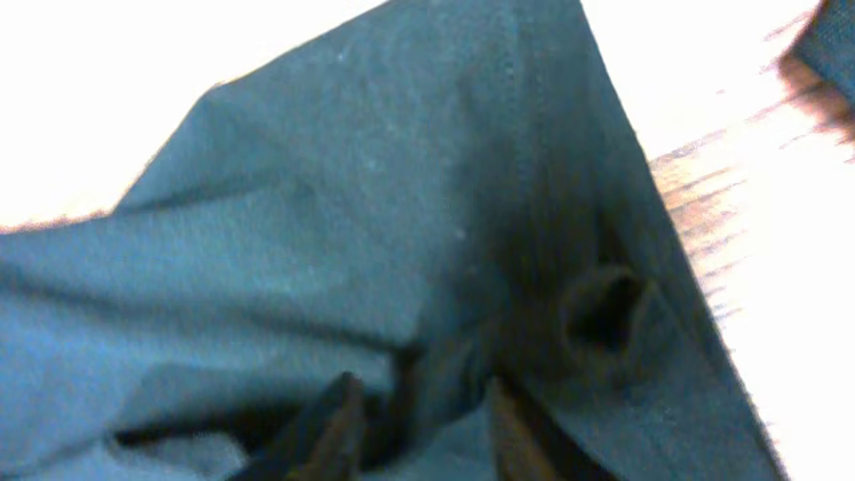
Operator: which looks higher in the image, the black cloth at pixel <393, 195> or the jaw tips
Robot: The black cloth at pixel <393, 195> is higher in the image.
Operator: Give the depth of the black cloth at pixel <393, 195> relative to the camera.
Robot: Somewhere near 123 mm.
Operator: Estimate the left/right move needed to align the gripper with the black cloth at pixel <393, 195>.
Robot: Probably 9 mm to the left.
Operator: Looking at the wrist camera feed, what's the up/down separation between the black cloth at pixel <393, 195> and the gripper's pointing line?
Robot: Shift 31 mm up to line up.
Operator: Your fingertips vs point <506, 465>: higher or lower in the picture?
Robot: In the picture, the fingertips appear higher than point <506, 465>.
